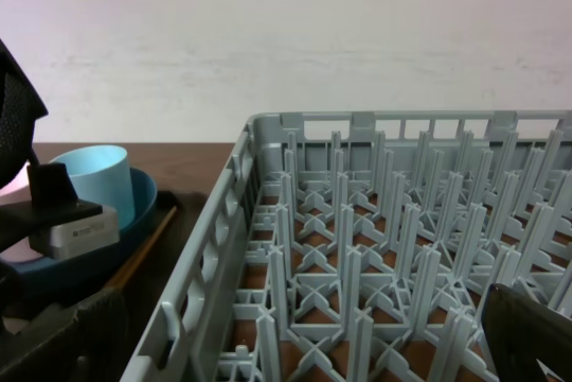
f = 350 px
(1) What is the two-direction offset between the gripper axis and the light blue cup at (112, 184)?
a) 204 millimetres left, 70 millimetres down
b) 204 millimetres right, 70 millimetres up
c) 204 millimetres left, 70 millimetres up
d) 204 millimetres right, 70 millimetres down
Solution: a)
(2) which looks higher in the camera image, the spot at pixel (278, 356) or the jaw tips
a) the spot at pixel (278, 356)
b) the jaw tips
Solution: b)
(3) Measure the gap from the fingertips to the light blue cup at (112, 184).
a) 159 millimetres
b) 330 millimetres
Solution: b)
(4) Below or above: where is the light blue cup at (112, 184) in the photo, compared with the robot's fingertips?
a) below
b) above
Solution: b)
